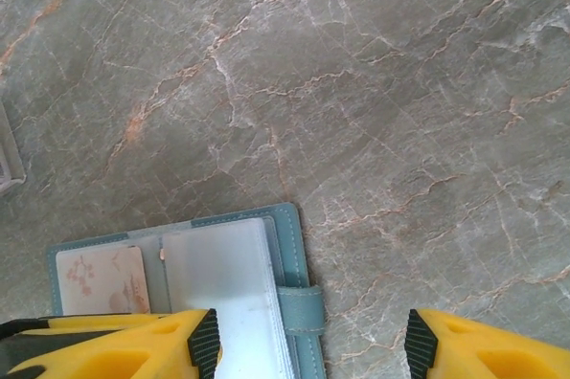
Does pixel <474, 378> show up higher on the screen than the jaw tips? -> no
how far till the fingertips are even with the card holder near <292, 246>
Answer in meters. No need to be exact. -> 0.08 meters
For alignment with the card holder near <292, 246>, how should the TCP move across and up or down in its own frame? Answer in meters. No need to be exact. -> 0.01 meters left, 0.03 meters down
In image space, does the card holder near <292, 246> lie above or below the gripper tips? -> above
